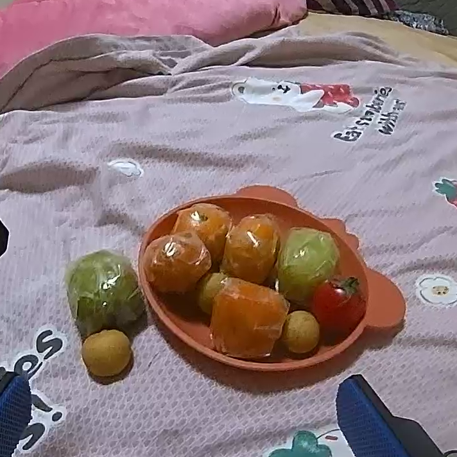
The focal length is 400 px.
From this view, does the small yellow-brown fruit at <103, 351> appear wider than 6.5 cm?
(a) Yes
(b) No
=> b
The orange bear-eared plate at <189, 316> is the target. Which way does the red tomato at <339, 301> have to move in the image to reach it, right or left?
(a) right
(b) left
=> b
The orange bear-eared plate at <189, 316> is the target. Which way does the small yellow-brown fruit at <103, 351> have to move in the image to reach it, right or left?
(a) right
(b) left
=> a
